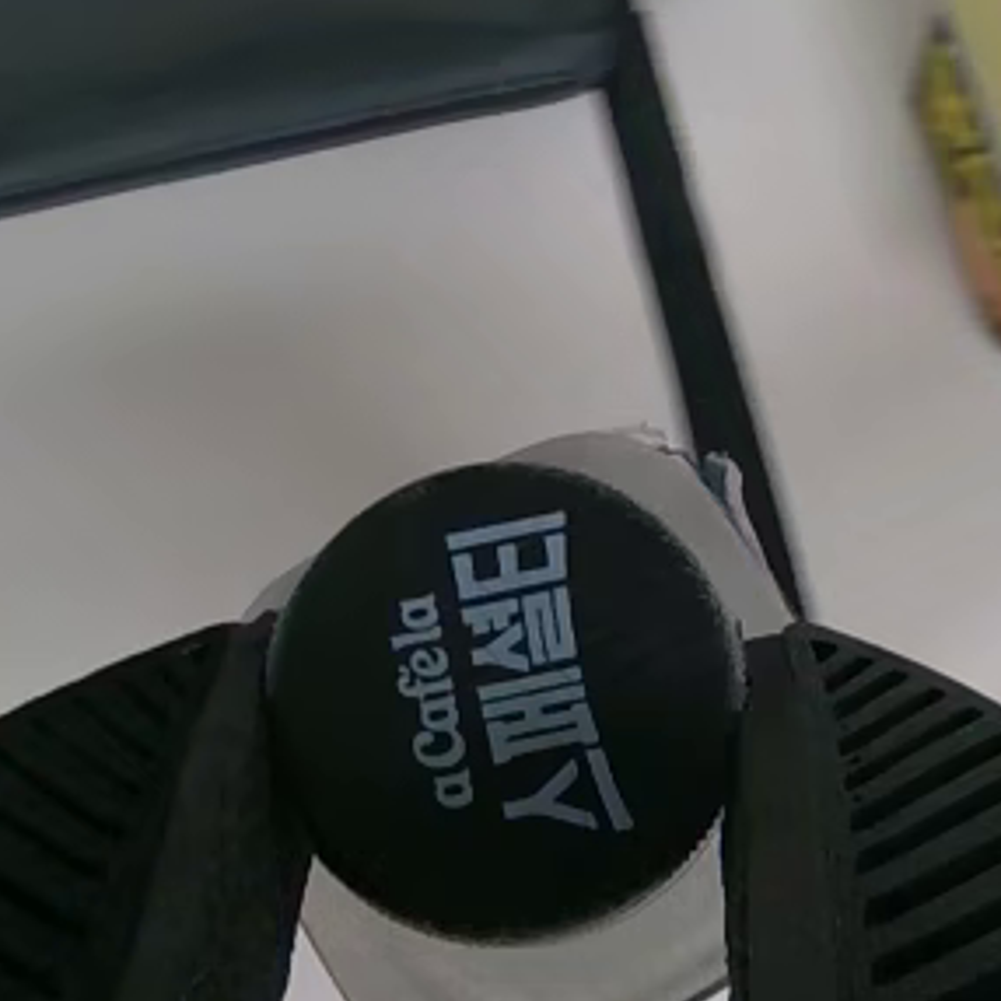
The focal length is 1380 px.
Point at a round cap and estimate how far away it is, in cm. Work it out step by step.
Position in the image: (509, 673)
Opposite edges: (400, 492), (609, 911)
Size in pixels = sqrt((609 - 400)**2 + (911 - 492)**2) = 468 px
Physical size ~ 3.7 cm
Depth = focal length * physical size / size in pixels = 1380 * 3.7 / 468 = 10.9 cm
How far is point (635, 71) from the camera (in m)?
0.372
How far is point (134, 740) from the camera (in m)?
0.102
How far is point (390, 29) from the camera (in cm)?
33.8
